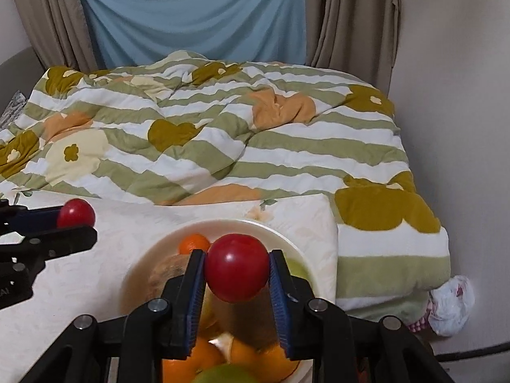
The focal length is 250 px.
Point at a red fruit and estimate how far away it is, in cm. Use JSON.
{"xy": [238, 268], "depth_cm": 10.4}
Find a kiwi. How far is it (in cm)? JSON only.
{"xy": [249, 322], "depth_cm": 15.6}
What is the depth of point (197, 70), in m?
1.003
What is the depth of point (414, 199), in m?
0.392
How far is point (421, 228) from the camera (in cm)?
35.3
